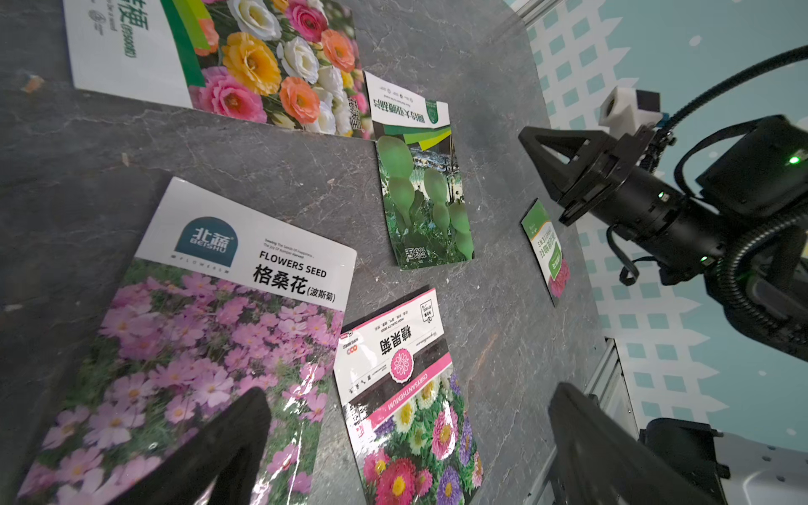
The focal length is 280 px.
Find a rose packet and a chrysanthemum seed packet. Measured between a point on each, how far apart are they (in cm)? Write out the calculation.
Rose packet: at (537, 223), depth ≈ 46.2 cm
Chrysanthemum seed packet: at (405, 409), depth ≈ 22.0 cm
Offset across the image ≈ 26.3 cm
Depth offset = 46.2 - 22.0 = 24.2 cm
Distance = √(offset across the image² + depth offset²) = √(26.3² + 24.2²) = 35.7 cm
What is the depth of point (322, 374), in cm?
18.2
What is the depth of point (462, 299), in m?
0.296
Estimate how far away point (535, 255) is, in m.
0.437
